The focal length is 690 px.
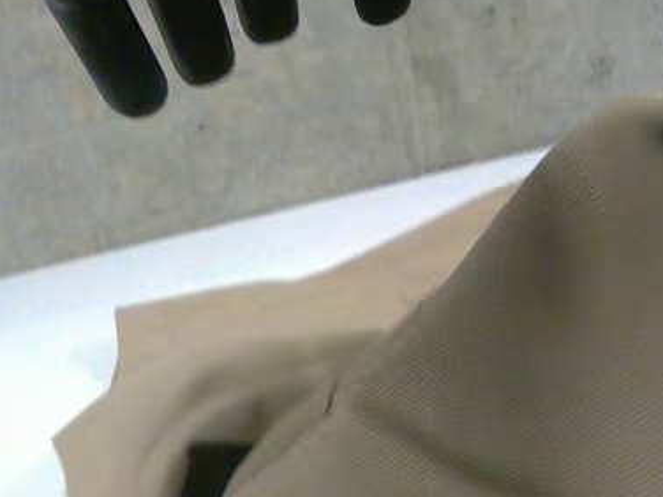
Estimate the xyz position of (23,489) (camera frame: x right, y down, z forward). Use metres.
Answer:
(-0.136, 0.106, 0.321)

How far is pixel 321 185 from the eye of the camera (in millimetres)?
710

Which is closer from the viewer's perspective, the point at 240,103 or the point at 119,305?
the point at 119,305

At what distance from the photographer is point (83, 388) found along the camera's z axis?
1.326ft

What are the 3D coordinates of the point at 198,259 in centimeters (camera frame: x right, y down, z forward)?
(-11.5, 0.9, 61.0)

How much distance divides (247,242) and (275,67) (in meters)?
0.176

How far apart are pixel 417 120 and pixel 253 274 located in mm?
260

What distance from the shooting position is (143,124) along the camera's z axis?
67.1cm

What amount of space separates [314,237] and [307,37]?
0.202 metres

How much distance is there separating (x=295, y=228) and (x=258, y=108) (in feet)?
0.426

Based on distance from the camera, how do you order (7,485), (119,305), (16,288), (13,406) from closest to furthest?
(7,485) < (13,406) < (119,305) < (16,288)

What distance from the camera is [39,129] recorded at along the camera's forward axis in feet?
2.169

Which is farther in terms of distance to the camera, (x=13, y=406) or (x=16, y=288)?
(x=16, y=288)

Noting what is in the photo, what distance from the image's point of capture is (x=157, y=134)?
0.676 meters

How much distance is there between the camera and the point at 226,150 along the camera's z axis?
688 mm

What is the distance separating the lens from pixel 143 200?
2.274 feet

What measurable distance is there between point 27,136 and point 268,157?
0.749ft

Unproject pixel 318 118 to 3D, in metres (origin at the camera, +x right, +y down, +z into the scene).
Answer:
(-0.013, -0.131, 0.690)

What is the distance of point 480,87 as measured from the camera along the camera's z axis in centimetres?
70.1

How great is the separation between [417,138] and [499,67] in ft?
0.370

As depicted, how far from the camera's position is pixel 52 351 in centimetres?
47.0

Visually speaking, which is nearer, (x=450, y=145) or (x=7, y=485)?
(x=7, y=485)

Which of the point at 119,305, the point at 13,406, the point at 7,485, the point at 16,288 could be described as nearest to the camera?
the point at 7,485
